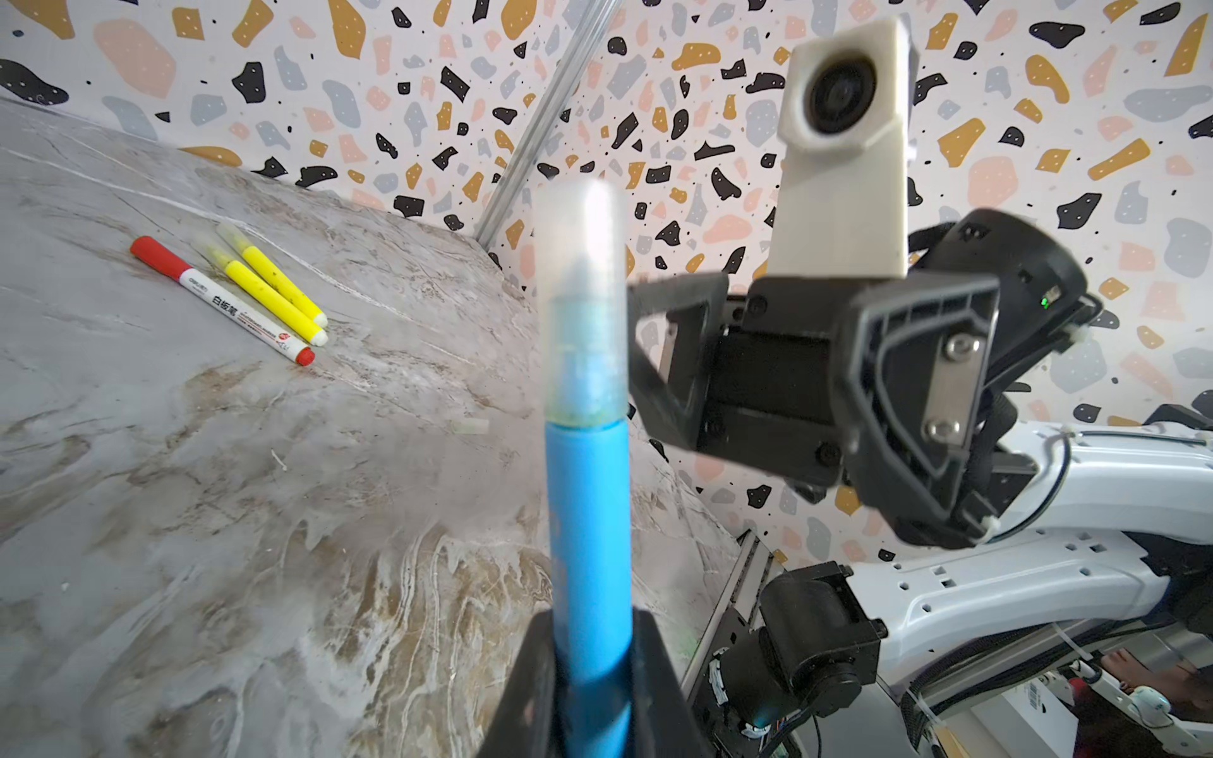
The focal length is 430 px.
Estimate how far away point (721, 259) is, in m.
0.683
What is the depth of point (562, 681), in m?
0.070
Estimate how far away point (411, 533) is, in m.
0.319
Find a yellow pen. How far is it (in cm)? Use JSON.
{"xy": [229, 232], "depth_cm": 40.4}
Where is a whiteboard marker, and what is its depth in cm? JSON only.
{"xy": [149, 251], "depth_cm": 33.0}
